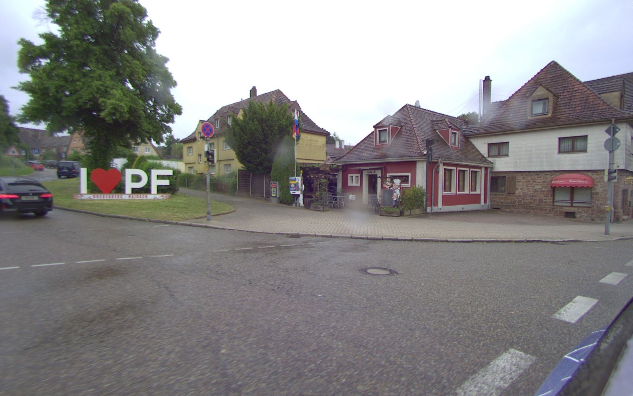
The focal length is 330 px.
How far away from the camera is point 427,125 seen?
23.1 meters

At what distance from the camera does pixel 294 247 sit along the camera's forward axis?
8980mm

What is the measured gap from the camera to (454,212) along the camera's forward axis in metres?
20.7

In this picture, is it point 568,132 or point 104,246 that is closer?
point 104,246

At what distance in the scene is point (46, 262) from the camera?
255 inches

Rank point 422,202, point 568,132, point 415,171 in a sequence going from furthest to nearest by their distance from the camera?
point 568,132 → point 415,171 → point 422,202

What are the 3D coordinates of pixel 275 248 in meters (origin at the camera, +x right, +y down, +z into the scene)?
(-1.01, 1.43, 8.97)

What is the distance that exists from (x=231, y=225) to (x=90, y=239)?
4695 millimetres

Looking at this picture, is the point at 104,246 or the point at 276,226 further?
the point at 276,226

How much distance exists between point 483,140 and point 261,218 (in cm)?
2026

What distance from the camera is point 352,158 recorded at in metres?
23.7

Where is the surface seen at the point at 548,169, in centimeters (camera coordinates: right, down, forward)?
(1655, -165, 2296)

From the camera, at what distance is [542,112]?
23.6m

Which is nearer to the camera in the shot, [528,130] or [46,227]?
[46,227]

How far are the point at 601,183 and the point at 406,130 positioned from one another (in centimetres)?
1259

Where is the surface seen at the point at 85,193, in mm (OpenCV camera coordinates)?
(-14903, -75, 21467)

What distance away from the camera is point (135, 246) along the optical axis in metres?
8.61

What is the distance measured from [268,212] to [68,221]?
832cm

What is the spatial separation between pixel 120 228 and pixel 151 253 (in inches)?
177

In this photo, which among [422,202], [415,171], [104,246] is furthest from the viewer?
[415,171]

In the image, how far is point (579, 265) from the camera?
7473 mm

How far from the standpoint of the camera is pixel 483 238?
11.7 metres

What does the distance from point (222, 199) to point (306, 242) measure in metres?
13.4
